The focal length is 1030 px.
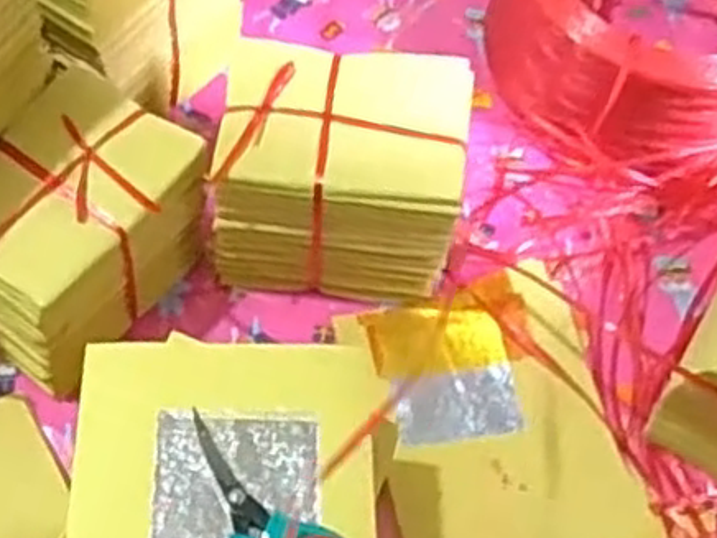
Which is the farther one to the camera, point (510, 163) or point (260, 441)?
point (510, 163)

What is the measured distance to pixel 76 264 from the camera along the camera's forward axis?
63.0 centimetres

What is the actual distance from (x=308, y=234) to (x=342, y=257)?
0.114 feet

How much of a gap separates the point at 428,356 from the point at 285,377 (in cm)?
20.0

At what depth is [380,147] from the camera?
27.16 inches

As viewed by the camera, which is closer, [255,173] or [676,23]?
[255,173]

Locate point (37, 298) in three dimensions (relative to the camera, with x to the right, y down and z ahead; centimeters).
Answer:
(-19.5, 1.8, 61.3)

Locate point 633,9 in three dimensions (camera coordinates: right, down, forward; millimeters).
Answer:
(238, -226, 955)

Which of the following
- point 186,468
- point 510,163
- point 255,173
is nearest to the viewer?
point 186,468

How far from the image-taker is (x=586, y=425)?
73.8cm

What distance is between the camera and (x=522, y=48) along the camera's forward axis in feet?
2.931

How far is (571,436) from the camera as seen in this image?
73.4 centimetres

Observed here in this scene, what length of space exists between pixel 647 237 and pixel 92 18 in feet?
1.505

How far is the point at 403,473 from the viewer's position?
2.344 feet

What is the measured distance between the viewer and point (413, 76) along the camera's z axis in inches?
28.48

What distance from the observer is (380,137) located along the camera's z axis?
2.275 ft

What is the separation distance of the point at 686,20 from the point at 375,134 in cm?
41.8

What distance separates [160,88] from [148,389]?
323mm

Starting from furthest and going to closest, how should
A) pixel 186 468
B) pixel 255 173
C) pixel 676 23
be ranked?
pixel 676 23, pixel 255 173, pixel 186 468

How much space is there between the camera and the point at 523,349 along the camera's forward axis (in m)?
0.765

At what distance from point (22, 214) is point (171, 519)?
0.743 feet

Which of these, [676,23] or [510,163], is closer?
[510,163]

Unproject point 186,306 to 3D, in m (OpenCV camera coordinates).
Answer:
(-0.130, 0.029, 0.766)
